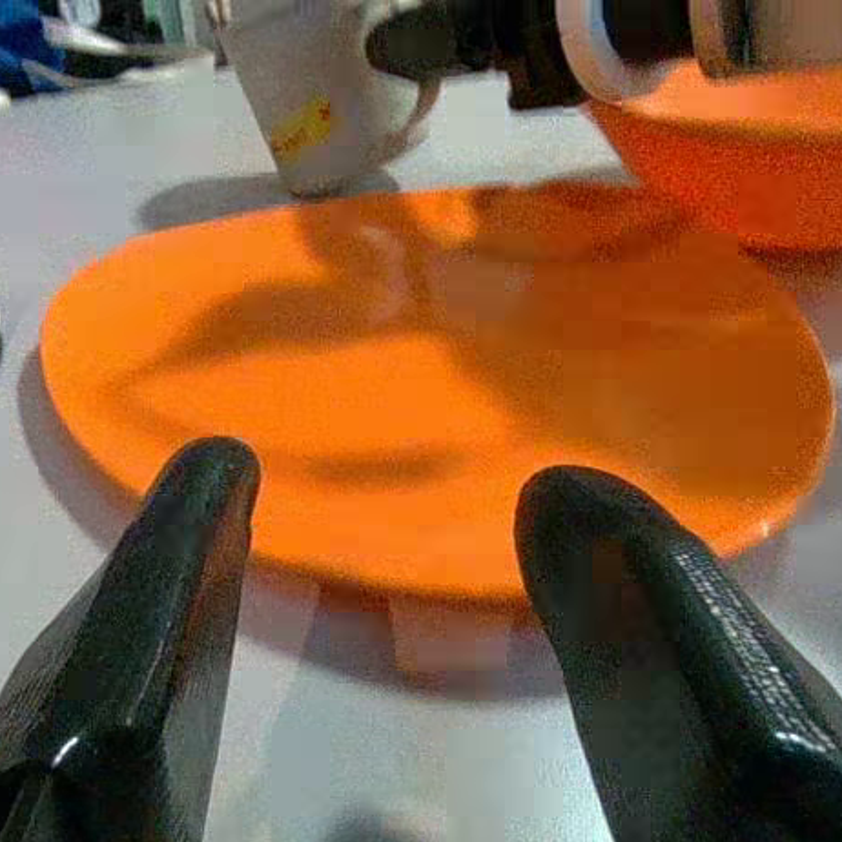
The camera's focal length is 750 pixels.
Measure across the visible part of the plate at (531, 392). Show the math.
True size ≈ 19.1 cm
Edges: (68, 426), (826, 371)
Size in the image = √((826 − 68)² + (426 − 371)²) = 760 px
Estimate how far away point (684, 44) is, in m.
0.209
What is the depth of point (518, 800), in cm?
11.3
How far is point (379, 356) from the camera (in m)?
0.225
